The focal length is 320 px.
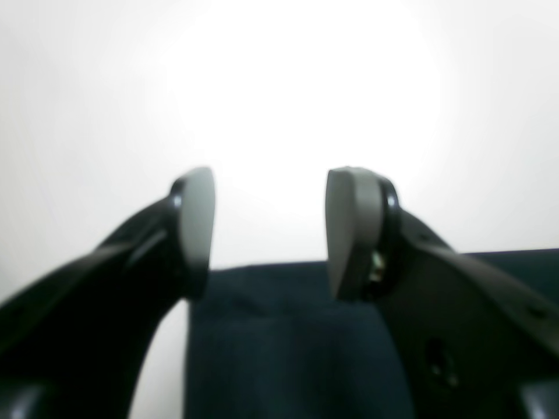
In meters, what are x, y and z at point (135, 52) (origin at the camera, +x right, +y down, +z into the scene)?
(-0.115, -0.126, 0.251)

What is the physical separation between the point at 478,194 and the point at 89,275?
21.7 centimetres

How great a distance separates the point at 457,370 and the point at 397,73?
206 mm

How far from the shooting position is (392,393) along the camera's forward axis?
0.182m

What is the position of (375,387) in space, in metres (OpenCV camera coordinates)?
(0.056, 0.104, 0.183)

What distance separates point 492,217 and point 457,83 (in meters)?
0.093

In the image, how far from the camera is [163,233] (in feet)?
0.272

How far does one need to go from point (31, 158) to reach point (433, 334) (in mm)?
299

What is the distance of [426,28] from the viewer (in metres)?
0.223

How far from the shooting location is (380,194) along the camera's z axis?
0.281ft

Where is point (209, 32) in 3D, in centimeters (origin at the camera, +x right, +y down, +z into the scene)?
(-5.4, -13.7, 24.5)

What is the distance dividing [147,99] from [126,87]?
2.2cm

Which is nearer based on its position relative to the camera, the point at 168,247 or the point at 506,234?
the point at 168,247

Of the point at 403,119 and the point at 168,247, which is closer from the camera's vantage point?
the point at 168,247

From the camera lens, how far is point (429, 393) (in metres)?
0.075

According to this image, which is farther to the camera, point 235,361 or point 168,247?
point 235,361

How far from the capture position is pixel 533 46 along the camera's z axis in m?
0.212

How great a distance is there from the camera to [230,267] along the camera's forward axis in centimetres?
21.3

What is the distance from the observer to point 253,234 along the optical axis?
8.45 inches

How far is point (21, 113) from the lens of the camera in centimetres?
25.6

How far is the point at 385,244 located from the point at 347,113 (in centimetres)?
15.6
